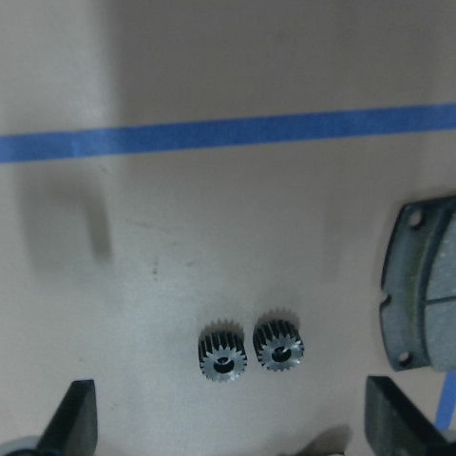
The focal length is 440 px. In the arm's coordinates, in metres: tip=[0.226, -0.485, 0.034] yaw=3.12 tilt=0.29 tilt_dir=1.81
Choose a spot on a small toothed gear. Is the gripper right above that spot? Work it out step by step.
Small toothed gear: pixel (278, 344)
Going straight down, the gripper lands at: (213, 319)
Error right in the picture ≈ 0.027 m
Error up in the picture ≈ -0.008 m
Picture right, in the arm's axes = (cos(yaw), sin(yaw)) = (cos(3.12), sin(3.12)) = (-1.000, 0.022)
Picture up, in the arm's axes = (-sin(yaw), cos(yaw)) = (-0.022, -1.000)
Move = error right · picture right + error up · picture up = 0.027 · (-1.000, 0.022) + (-0.008) · (-0.022, -1.000) = (-0.027, 0.009) m
Goal = tip + move = (0.226, -0.485) + (-0.027, 0.009) = (0.199, -0.476) m
Distance to move = √((-0.027)² + 0.009²) = 0.028 m
Lined up (within 0.02 m)? 0.028 ≥ 0.02, so no
